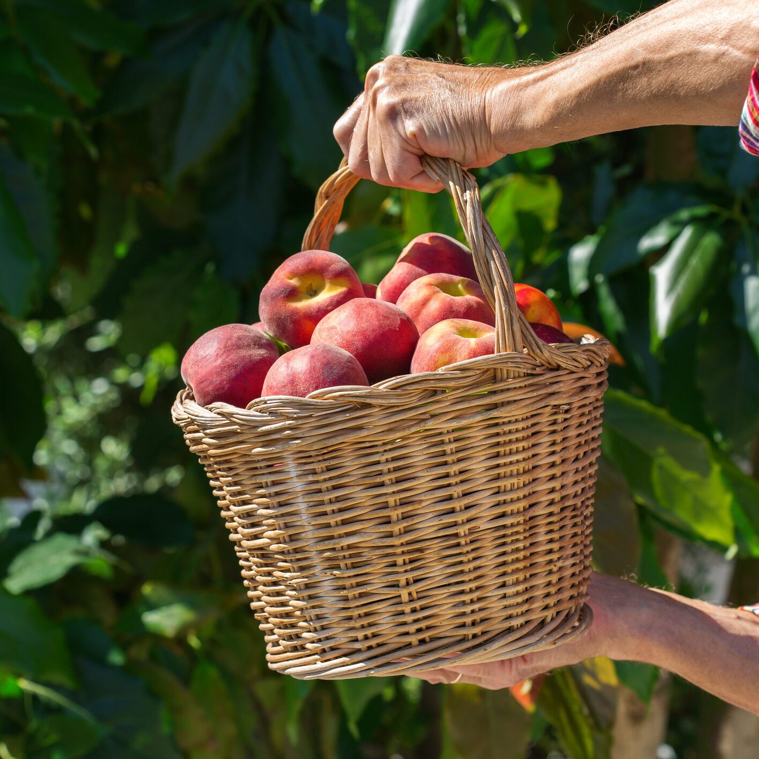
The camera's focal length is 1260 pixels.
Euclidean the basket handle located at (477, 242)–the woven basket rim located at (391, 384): 11.9 cm
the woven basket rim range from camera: 82.3 cm
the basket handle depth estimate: 85.9 cm
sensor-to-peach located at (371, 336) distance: 90.8 cm
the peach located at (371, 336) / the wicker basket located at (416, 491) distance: 12.4 cm
